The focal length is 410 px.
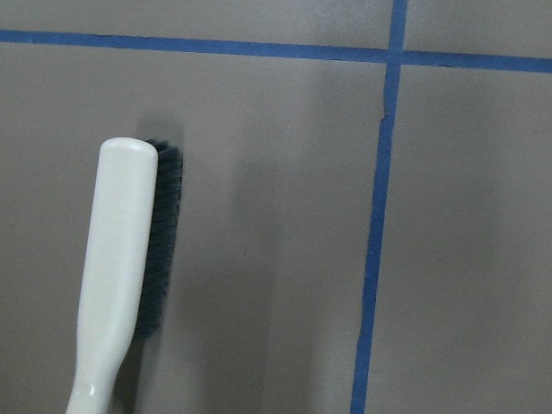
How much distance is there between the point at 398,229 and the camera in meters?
0.296

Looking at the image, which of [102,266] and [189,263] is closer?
[102,266]

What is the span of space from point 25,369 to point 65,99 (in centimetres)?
22.1

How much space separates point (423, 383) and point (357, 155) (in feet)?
0.553

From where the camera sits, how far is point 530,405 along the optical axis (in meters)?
0.283

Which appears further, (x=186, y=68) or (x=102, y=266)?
(x=186, y=68)

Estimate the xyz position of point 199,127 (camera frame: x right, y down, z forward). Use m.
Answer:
(-0.058, -0.060, 0.317)

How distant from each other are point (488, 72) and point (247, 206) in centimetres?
19.6

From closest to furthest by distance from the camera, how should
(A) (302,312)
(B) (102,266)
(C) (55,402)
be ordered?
1. (B) (102,266)
2. (A) (302,312)
3. (C) (55,402)

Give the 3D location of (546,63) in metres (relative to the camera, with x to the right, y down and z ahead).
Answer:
(0.186, -0.099, 0.283)

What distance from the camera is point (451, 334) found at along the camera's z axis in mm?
291

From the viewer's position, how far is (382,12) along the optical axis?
29.9 cm

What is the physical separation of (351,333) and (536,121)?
0.196m

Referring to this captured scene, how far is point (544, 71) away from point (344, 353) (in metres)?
0.242

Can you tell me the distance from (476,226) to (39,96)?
1.151 ft

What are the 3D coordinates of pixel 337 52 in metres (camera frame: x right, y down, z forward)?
(0.045, -0.113, 0.303)

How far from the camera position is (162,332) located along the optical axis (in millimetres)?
321

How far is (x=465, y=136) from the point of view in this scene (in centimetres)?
29.0

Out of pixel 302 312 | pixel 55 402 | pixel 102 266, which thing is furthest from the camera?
pixel 55 402

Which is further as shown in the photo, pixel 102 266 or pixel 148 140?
pixel 148 140

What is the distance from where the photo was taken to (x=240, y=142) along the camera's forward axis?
31.3 cm

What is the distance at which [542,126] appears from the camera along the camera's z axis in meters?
0.283

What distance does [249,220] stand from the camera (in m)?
0.312
